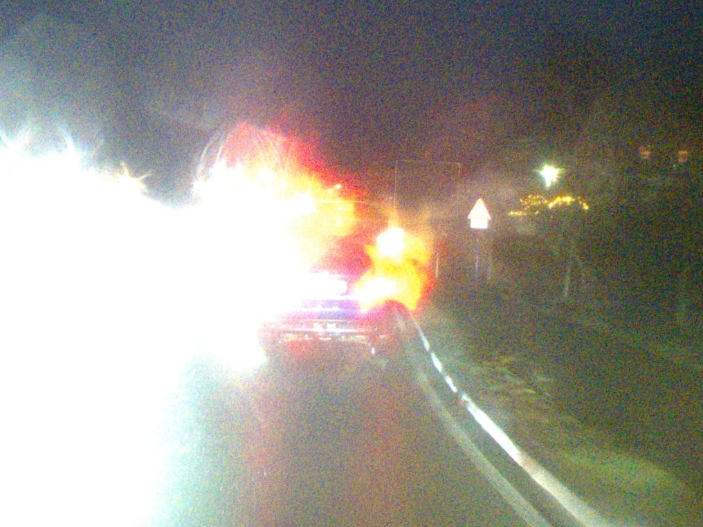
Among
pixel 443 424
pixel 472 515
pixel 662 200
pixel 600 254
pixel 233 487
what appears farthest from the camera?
pixel 600 254

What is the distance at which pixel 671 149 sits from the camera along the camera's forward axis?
23452 millimetres

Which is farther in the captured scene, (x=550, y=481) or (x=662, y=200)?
(x=662, y=200)

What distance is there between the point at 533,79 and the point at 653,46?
18752mm

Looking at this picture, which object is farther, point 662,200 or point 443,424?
point 662,200

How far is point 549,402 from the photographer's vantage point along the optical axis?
10030 millimetres

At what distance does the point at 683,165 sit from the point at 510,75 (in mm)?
18538

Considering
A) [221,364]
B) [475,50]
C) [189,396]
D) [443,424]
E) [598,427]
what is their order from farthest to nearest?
[475,50]
[221,364]
[189,396]
[443,424]
[598,427]

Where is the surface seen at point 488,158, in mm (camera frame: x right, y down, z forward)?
(5192, -3784, 42564)

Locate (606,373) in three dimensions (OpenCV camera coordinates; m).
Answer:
(2.89, 1.19, 12.89)

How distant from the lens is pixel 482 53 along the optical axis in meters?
42.2

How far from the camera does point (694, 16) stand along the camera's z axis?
914 inches

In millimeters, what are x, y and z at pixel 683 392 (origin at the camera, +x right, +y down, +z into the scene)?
(3299, 1222, 11345)

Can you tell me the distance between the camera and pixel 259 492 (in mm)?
6947

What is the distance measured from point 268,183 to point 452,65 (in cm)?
2966

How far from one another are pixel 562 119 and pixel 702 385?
102 ft

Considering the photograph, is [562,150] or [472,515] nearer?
[472,515]

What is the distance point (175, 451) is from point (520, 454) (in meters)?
2.49

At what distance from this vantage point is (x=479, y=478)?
7620 mm

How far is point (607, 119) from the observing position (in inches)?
946

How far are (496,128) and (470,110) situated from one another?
1195mm

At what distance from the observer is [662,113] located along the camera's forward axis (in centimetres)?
2335

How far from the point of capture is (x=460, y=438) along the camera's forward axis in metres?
8.98
